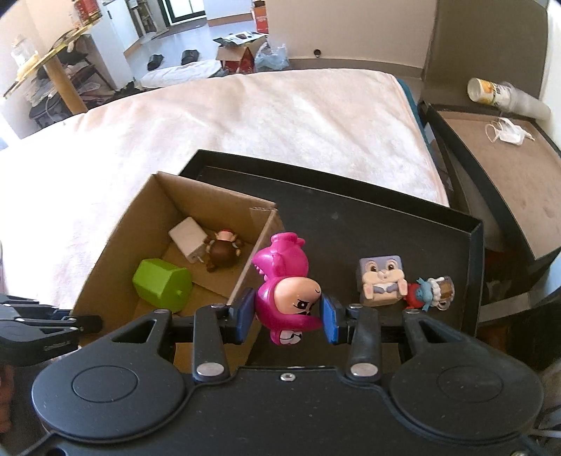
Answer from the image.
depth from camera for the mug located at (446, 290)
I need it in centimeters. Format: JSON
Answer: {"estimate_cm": 23.7}
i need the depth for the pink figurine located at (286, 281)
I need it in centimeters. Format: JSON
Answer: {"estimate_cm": 12.7}
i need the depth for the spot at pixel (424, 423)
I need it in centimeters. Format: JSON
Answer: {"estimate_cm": 3.5}
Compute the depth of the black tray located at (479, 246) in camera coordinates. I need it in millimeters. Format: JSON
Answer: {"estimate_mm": 253}
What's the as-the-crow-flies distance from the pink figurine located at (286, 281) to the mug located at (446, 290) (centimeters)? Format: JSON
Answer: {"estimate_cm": 20.6}
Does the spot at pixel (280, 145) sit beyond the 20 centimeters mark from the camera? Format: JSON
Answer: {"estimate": true}
